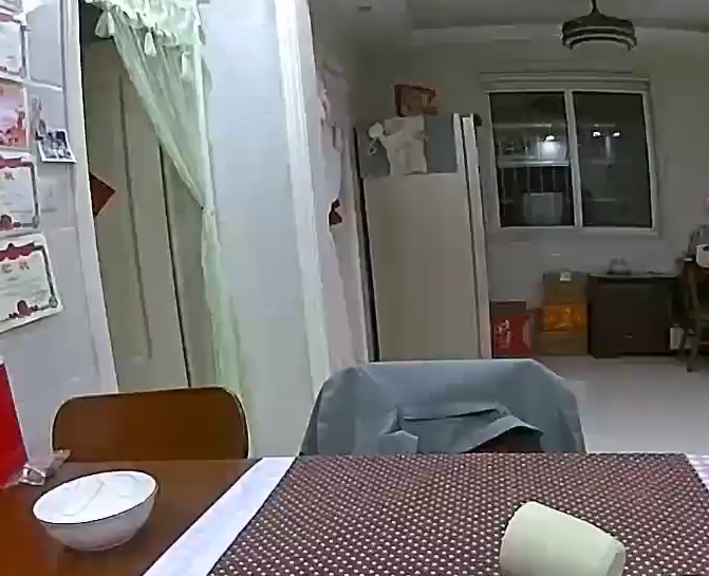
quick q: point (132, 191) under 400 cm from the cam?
yep
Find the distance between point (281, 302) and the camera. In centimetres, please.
about 265.5 cm
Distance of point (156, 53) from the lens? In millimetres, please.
about 2151 mm
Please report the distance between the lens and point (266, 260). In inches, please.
about 104.0 in
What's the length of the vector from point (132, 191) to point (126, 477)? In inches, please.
about 75.4 in
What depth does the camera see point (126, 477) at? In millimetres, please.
about 849 mm
